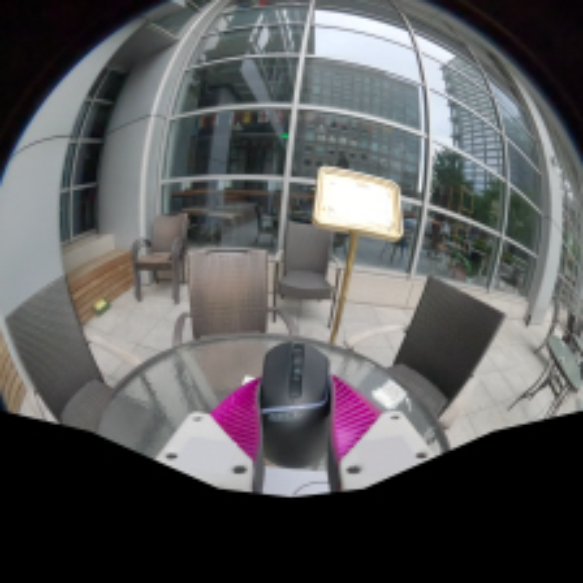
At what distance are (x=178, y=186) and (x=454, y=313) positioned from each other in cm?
342.7

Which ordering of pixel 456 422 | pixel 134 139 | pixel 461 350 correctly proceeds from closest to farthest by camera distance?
1. pixel 461 350
2. pixel 456 422
3. pixel 134 139

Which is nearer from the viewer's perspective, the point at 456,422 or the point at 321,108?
the point at 456,422

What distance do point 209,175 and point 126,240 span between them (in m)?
1.488

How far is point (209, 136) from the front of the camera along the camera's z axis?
91.21 inches

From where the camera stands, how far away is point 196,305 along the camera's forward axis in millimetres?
1266

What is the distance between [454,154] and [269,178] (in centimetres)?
259.0

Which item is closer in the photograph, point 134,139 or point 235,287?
point 235,287

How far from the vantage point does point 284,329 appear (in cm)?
227.1

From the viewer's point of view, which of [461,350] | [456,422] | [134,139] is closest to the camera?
[461,350]

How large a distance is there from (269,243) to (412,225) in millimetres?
1925

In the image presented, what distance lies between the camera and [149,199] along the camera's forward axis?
95.07 inches

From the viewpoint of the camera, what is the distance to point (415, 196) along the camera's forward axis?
7.961 feet

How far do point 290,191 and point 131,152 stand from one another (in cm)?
229.6

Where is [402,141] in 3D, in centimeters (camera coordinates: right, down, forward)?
(138.2, -187.0, 214.2)

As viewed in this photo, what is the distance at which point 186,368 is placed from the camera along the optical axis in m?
0.584

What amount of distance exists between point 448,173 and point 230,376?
3330 millimetres

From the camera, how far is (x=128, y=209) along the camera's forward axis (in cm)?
233.0

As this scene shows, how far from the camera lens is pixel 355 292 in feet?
9.377

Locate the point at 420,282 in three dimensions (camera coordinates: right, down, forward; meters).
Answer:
(1.746, -0.114, 2.754)

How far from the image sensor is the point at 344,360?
69.6 centimetres

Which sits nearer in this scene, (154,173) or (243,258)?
(243,258)

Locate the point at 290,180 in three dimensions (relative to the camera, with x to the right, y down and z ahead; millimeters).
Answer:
(-21, -1275, 2434)
